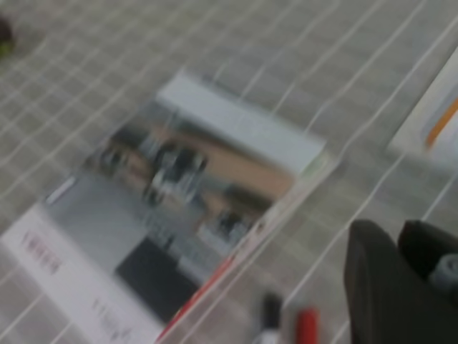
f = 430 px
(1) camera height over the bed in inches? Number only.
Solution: 14.9
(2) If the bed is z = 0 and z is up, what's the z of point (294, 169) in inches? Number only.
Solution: 0.0
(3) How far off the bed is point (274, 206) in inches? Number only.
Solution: 0.7
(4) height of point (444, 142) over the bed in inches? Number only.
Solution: 0.7
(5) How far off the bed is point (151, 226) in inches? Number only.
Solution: 0.7
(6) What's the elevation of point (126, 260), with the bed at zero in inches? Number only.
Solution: 0.7
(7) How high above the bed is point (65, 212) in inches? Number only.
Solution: 0.6
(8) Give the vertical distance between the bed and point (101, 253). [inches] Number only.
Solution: 0.6
